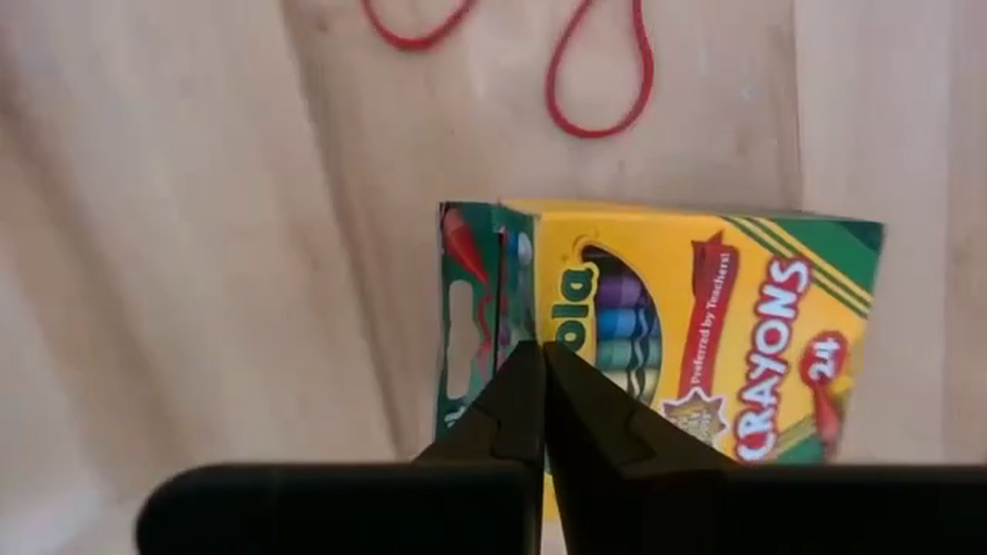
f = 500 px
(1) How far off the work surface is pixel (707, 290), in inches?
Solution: Its height is 1.5 inches.
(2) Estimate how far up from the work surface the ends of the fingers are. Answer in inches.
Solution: I'd estimate 1.7 inches.
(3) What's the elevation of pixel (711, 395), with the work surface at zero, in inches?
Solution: It's 1.5 inches up.
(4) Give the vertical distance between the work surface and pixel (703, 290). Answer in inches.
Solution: Its height is 1.5 inches.
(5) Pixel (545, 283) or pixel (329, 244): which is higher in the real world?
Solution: Pixel (545, 283) is higher.
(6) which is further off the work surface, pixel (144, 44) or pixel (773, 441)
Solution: Pixel (773, 441) is higher.
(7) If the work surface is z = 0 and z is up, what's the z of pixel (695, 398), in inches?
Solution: It's 1.5 inches up.
